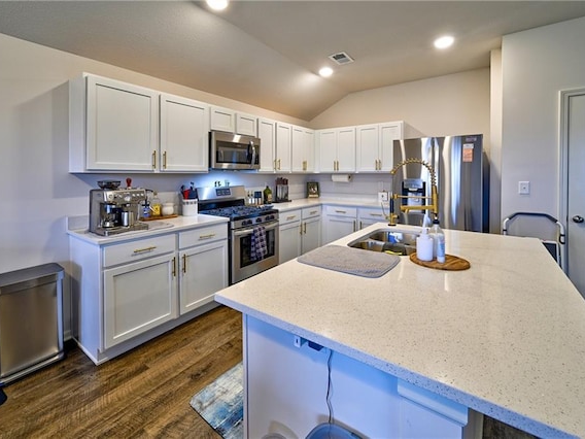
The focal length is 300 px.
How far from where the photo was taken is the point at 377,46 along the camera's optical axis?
3.19m

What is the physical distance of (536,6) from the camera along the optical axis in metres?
2.56

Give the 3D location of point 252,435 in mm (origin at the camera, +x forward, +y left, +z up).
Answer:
(1298, 174, -931)

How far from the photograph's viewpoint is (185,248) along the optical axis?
2.65 metres

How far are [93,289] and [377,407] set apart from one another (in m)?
2.10

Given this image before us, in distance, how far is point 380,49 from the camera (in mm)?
3274

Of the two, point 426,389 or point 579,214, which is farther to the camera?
point 579,214

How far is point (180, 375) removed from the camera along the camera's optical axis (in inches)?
81.2

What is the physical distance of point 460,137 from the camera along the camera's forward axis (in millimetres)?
3345

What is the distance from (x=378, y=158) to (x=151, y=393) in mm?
3749

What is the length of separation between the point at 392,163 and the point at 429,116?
911mm

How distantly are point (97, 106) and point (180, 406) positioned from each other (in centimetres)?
218

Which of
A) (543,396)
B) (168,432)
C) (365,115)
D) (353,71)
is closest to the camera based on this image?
(543,396)

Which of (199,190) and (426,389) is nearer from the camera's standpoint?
(426,389)

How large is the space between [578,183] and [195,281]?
364cm

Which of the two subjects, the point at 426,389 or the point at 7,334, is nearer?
the point at 426,389

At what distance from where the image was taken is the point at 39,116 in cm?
224

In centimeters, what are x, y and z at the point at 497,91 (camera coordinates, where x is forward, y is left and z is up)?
(333, -220, 138)

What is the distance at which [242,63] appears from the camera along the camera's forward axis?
324 centimetres

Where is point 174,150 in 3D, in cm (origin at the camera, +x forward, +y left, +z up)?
(282, 112, 65)

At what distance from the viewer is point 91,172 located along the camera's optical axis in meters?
2.30

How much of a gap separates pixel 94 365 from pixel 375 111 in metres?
4.60

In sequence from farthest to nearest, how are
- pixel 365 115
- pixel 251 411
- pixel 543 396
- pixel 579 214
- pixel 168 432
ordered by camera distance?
1. pixel 365 115
2. pixel 579 214
3. pixel 168 432
4. pixel 251 411
5. pixel 543 396
